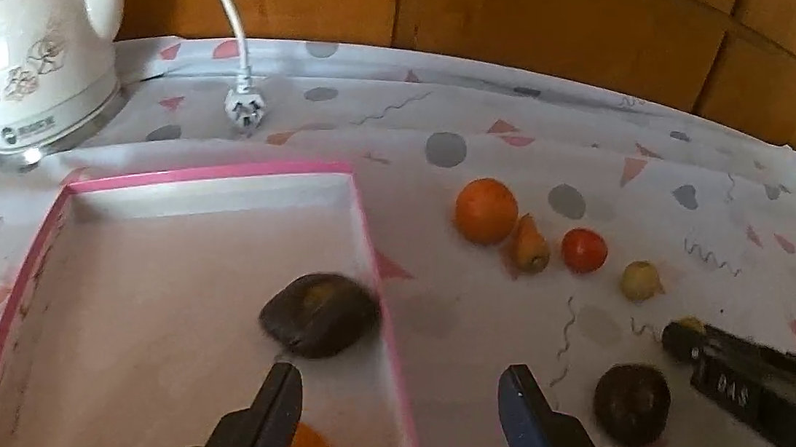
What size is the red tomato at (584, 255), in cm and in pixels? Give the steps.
True span ≈ 2.8 cm
Endpoints: (584, 228), (584, 273)
Span in the image = 273 - 228 = 45 px
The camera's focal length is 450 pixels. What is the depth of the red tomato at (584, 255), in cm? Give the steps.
Depth = focal length * true span / span in the image = 450 * 2.8 / 45 = 28.0 cm
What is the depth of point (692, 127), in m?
0.445
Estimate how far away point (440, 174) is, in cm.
31.2
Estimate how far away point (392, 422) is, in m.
0.174
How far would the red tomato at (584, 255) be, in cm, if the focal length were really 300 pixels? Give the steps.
Depth = focal length * true span / span in the image = 300 * 2.8 / 45 = 18.7 cm
